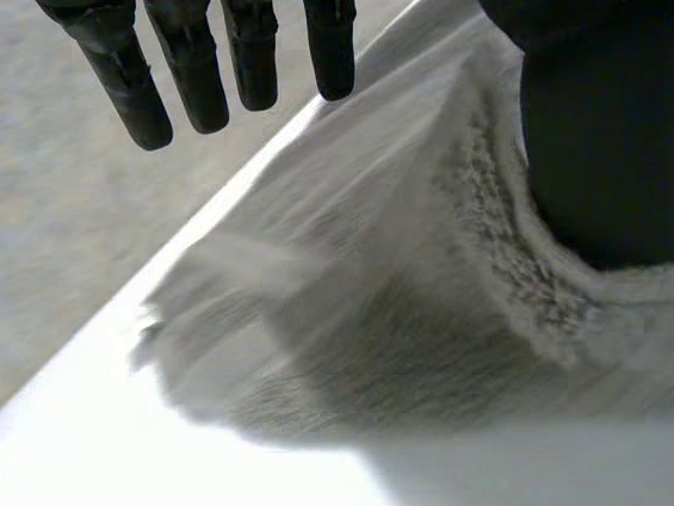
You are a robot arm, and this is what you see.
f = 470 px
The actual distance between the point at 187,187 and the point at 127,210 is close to 7.6 cm.
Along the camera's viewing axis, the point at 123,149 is 54.9 cm out.
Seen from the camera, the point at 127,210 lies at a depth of 56.4 cm.
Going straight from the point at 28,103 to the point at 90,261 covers 18.7 cm.
